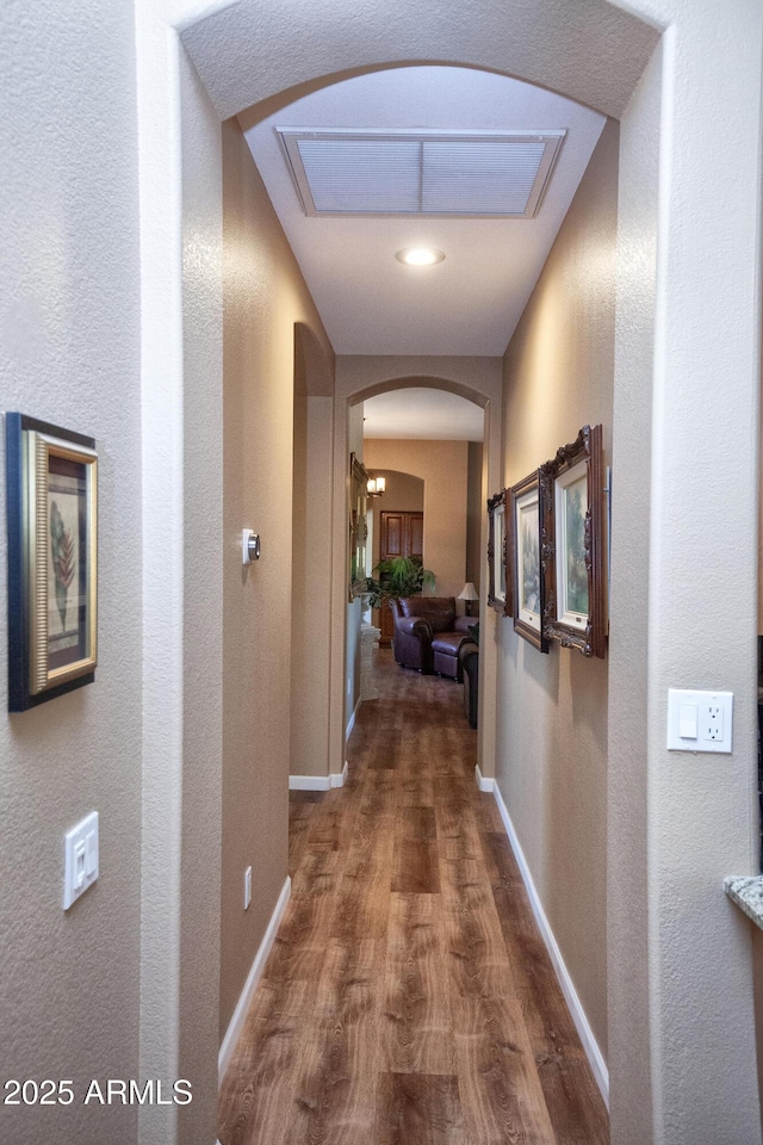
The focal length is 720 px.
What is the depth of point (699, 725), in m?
1.270
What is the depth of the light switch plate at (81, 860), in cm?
109.2
